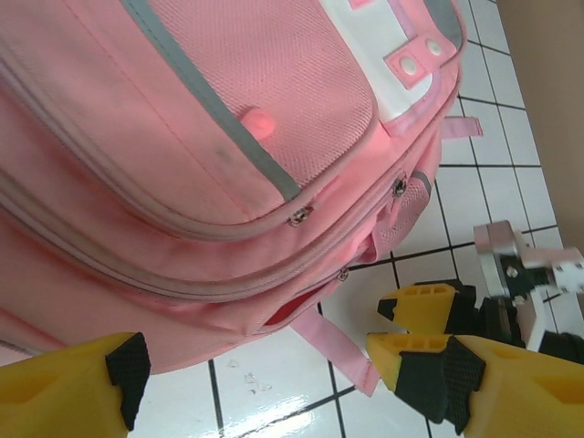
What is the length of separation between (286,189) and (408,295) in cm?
19.5

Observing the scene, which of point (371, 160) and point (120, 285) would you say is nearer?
point (120, 285)

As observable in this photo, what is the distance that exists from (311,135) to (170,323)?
4.25 inches

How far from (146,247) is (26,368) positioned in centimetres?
7.0

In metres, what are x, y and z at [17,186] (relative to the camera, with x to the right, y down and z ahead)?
(-0.090, -0.011, 0.118)

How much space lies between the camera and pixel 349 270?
1.086ft

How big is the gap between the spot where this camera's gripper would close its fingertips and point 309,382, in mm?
216

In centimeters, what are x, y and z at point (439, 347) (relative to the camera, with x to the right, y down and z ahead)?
(10.0, 8.4, 24.0)

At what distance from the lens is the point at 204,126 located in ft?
0.493

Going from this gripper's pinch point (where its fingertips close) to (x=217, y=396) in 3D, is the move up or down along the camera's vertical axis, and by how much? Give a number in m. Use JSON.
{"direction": "down", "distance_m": 0.087}

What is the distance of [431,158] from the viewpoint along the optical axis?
322 millimetres

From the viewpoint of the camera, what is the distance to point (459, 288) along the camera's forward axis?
0.296 m

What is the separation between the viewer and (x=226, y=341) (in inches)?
6.15

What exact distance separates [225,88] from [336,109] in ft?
0.195

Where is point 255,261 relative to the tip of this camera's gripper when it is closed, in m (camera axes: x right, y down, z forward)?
(-0.017, -0.016, 0.068)

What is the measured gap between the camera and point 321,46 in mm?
195

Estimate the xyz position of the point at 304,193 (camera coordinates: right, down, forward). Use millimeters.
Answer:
(7, -13, 168)

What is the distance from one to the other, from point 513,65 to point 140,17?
0.669 metres

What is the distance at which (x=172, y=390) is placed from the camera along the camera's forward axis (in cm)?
23.5

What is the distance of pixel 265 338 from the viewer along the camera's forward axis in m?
0.275

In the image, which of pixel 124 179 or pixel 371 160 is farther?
pixel 371 160

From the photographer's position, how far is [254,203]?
0.508 feet

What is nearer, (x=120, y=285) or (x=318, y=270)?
(x=120, y=285)

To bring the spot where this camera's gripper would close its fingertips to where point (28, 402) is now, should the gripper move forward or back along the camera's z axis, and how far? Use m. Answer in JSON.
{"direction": "back", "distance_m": 0.033}

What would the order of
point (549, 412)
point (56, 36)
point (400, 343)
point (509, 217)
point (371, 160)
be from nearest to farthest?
point (549, 412), point (56, 36), point (371, 160), point (400, 343), point (509, 217)

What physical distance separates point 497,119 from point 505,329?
0.416m

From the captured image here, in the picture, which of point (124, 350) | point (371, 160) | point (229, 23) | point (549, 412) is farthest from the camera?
point (371, 160)
